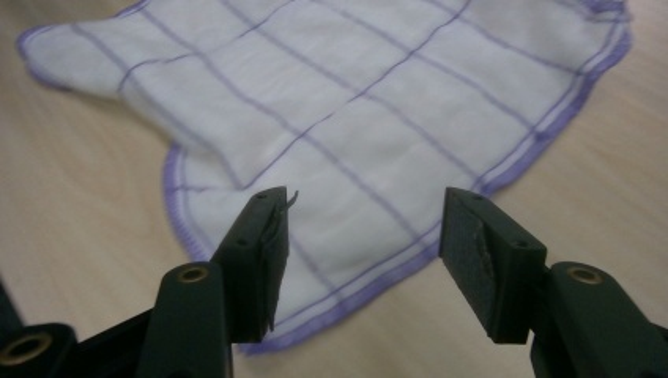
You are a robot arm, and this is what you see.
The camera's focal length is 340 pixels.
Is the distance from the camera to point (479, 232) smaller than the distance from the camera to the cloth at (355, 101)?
Yes
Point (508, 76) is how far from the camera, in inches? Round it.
Somewhere near 8 in.
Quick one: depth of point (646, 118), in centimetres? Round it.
Somewhere near 18 cm.
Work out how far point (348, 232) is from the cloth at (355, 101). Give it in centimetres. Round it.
That's roughly 8 cm.
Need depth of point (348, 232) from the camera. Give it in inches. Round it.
6 in from the camera.
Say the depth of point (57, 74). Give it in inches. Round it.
Roughly 9 in from the viewpoint.
